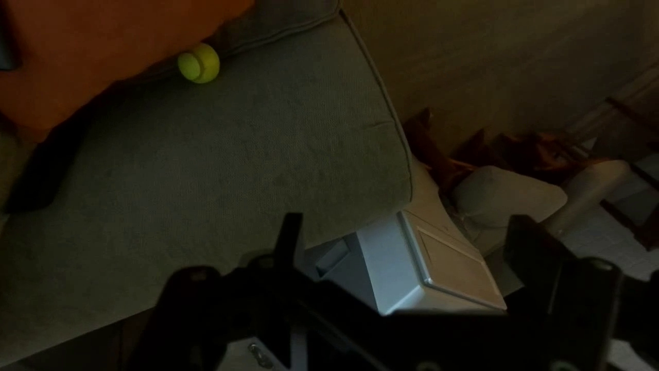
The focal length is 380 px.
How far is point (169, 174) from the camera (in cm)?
55.0
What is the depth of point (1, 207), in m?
0.482
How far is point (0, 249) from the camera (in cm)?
51.7
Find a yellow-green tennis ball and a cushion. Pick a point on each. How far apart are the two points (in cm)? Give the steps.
Yellow-green tennis ball: pixel (200, 60), depth ≈ 55.2 cm
Cushion: pixel (497, 194), depth ≈ 109.9 cm
Difference in the image plane ≈ 70.5 cm
Depth difference = 109.9 - 55.2 = 54.7 cm
Straight-line distance = √(difference in the image plane² + depth difference²) = √(70.5² + 54.7²) = 89.2 cm
